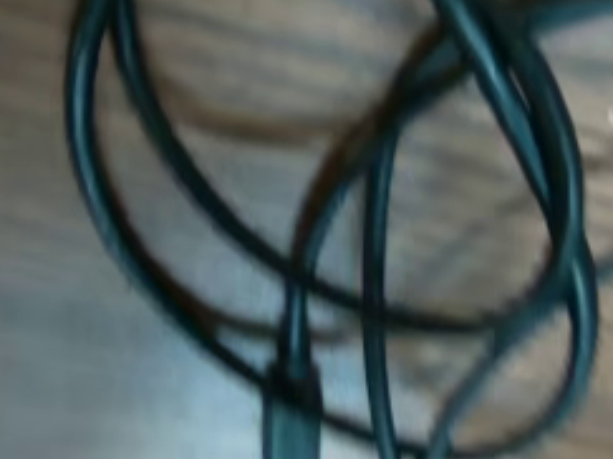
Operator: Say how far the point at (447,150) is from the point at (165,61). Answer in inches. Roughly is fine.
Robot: 2 in.
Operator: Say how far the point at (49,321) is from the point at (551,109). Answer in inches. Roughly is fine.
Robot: 4 in.
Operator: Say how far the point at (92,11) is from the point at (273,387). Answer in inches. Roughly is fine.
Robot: 3 in.
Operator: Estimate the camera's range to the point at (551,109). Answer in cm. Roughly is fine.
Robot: 12 cm.
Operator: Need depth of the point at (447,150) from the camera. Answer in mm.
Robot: 147 mm.
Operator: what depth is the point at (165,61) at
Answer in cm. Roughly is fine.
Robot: 14 cm.
